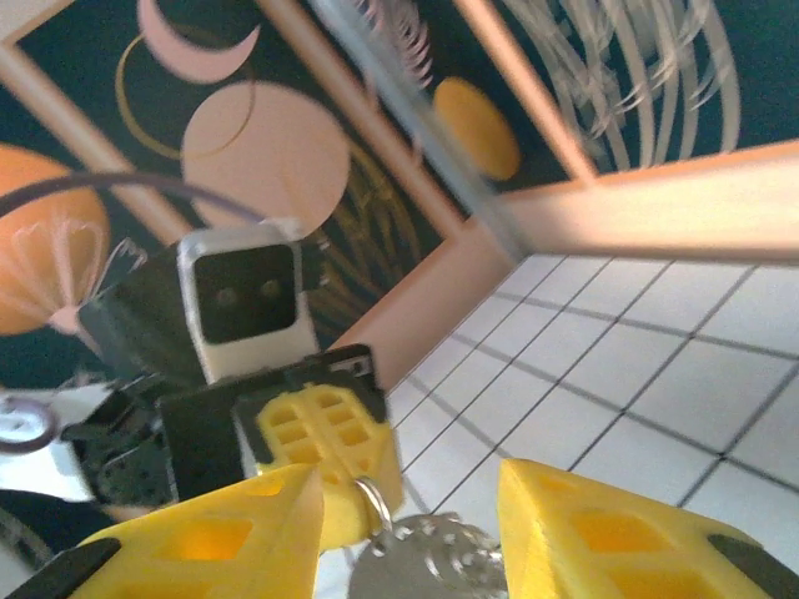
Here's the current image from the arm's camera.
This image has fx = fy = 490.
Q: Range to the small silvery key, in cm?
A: 14.4
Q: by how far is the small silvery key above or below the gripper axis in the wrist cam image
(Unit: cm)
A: down by 5.8
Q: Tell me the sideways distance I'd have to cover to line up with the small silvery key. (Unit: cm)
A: right by 0.7
